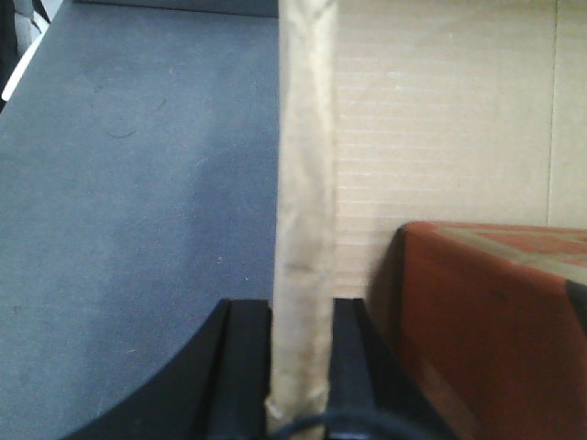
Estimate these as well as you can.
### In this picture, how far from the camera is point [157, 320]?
49.5 centimetres

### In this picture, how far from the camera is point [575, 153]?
26.4 centimetres

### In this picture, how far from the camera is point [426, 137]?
25.0 centimetres

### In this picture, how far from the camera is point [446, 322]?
17.5 centimetres

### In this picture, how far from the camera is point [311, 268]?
8.0 centimetres

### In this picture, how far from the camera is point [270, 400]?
7.7 centimetres

